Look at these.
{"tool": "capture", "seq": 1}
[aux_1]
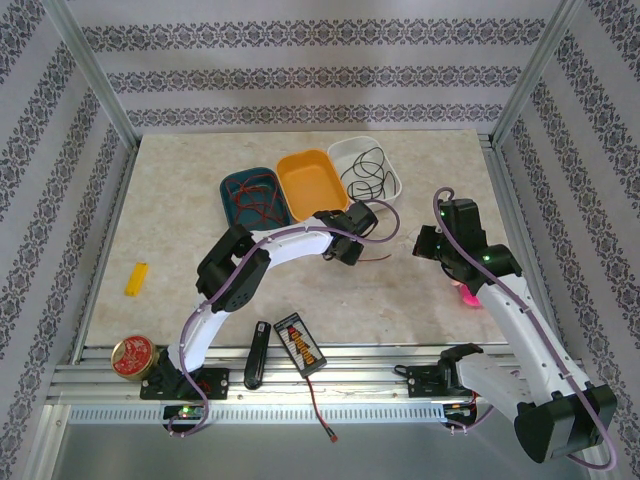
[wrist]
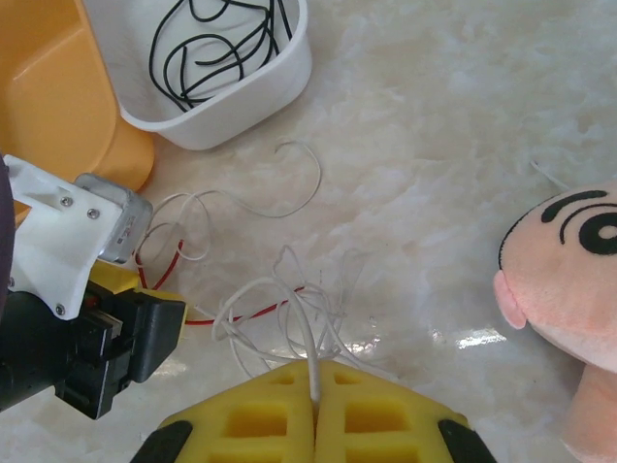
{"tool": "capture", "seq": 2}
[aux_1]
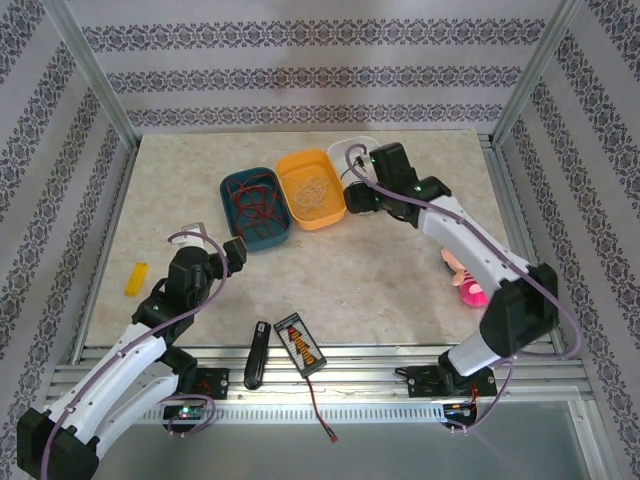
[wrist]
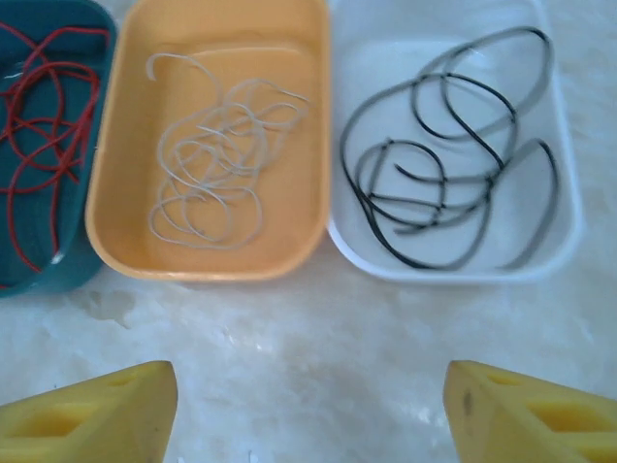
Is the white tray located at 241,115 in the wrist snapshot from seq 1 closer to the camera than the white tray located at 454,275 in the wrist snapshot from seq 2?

Nope

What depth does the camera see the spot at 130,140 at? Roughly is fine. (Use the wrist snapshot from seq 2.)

297 mm

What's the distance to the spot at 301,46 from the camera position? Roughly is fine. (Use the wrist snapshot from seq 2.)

344 mm

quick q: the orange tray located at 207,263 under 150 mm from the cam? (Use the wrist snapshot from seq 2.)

Nope

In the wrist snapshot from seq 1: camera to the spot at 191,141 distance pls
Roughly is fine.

305 mm

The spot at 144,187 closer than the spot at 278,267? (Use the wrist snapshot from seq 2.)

Nope

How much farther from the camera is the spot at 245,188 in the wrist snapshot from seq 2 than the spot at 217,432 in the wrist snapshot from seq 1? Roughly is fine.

252 mm

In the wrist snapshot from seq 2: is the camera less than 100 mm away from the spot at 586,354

Nope

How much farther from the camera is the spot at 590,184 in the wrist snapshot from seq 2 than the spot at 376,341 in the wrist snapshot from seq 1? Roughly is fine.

47 mm

